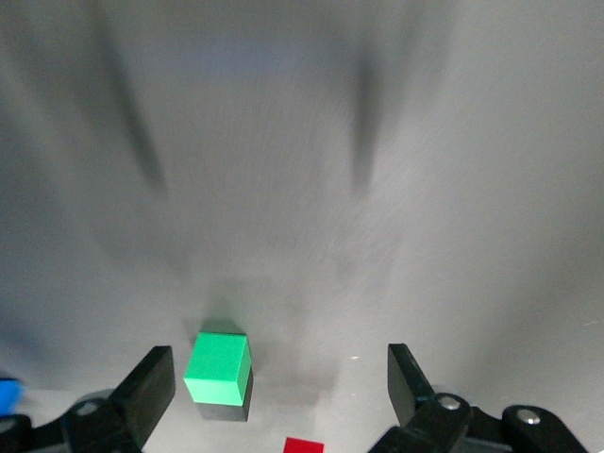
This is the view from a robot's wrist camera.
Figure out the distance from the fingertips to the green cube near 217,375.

Approx. 0.085 meters.

